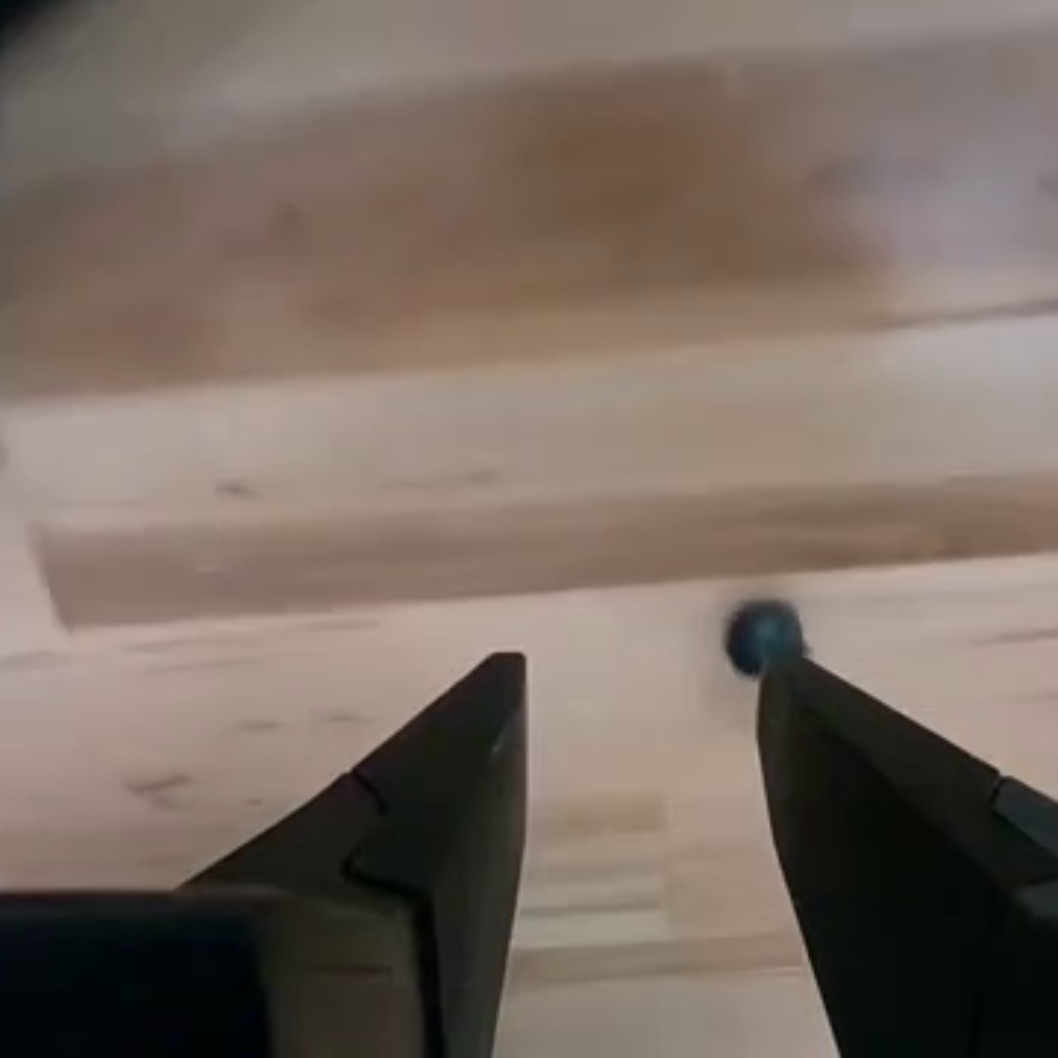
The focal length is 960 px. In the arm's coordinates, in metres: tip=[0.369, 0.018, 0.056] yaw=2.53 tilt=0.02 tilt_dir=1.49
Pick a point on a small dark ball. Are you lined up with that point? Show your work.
Small dark ball: at (765, 621)
Spot straight below the gripper: (626, 508)
Gap right in the picture ≈ 0.027 m
Gap up in the picture ≈ -0.023 m
Picture right, in the arm's axes = (cos(yaw), sin(yaw)) = (cos(2.53), sin(2.53)) = (-0.819, 0.574)
Picture up, in the arm's axes = (-sin(yaw), cos(yaw)) = (-0.574, -0.819)
Move = gap right × picture right + gap up × picture up = 0.027 × (-0.819, 0.574) + (-0.023) × (-0.574, -0.819) = (-0.009, 0.034) m
Target = tip + move = (0.369, 0.018) + (-0.009, 0.034) = (0.360, 0.052) m
Distance to move = √((-0.009)² + 0.034²) = 0.035 m
Lined up (within 0.02 m)? 0.035 ≥ 0.02, so no
